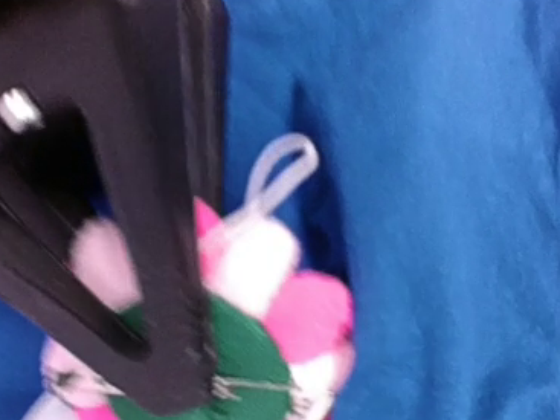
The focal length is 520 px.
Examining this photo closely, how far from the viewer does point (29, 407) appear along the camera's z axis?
116 mm

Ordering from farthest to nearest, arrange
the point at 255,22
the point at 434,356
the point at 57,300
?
the point at 255,22 → the point at 434,356 → the point at 57,300

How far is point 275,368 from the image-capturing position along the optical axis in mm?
86

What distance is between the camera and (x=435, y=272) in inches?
4.16

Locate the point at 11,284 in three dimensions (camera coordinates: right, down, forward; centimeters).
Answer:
(-4.5, 1.2, 7.9)

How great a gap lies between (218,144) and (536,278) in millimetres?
74

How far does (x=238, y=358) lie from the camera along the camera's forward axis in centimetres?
8.6

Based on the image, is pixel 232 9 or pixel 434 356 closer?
pixel 434 356

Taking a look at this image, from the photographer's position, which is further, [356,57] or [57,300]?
[356,57]

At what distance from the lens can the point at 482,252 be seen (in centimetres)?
10.8

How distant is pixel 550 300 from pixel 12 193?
115 mm

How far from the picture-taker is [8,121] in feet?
0.205

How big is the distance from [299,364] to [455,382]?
0.036 meters

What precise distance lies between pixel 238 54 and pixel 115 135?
2.75 inches

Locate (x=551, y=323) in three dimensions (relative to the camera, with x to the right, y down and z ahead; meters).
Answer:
(0.060, 0.024, 0.102)

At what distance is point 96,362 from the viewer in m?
0.085

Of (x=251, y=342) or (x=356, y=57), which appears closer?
(x=251, y=342)

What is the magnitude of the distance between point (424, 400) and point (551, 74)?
0.084 metres

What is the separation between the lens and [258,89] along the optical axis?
0.124 metres

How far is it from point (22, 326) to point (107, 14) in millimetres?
96

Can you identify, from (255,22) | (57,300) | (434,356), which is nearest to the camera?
(57,300)

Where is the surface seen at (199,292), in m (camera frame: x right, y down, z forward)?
(-0.013, 0.013, 0.079)

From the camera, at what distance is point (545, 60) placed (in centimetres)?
11.6
